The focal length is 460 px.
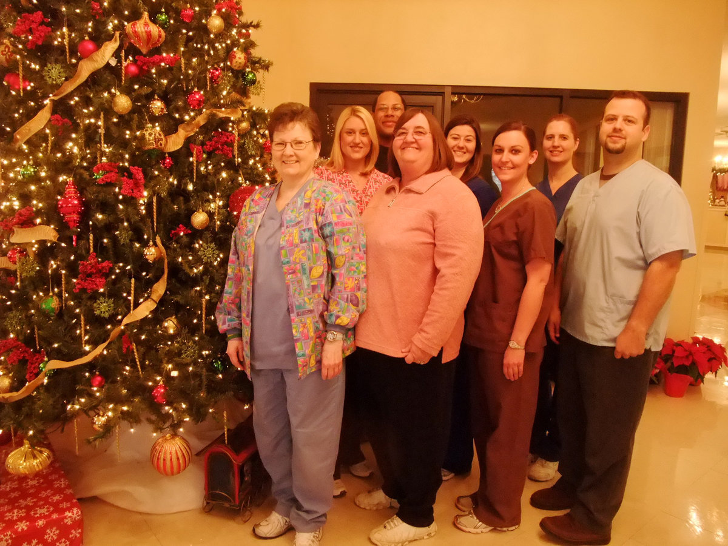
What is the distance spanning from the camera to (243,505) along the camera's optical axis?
1999mm

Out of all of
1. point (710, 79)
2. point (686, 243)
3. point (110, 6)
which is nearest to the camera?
point (686, 243)

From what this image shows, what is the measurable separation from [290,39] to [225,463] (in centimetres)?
300

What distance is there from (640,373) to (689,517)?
0.89m

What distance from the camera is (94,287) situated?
6.03 ft

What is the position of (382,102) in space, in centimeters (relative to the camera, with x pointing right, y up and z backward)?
(10, 96, -257)

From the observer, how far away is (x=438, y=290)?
4.99 feet

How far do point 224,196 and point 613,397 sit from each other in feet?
5.92

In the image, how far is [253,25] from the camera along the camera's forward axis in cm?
222

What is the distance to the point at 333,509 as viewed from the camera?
2061mm

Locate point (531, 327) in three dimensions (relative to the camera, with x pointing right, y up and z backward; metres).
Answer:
(0.62, -0.20, -1.71)

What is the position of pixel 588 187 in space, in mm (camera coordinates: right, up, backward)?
(909, 347, -1854)

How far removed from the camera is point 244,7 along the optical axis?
3322mm

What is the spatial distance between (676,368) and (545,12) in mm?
2772

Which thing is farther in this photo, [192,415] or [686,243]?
[192,415]

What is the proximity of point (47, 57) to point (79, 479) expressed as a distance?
183 cm

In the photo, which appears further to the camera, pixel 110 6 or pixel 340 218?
pixel 110 6

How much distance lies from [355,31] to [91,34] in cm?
207

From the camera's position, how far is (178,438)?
6.32 ft

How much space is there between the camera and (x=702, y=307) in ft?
19.0

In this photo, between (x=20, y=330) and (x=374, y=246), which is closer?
(x=374, y=246)

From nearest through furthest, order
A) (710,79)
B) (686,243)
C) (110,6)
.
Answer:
1. (686,243)
2. (110,6)
3. (710,79)

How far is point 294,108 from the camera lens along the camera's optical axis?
162 cm
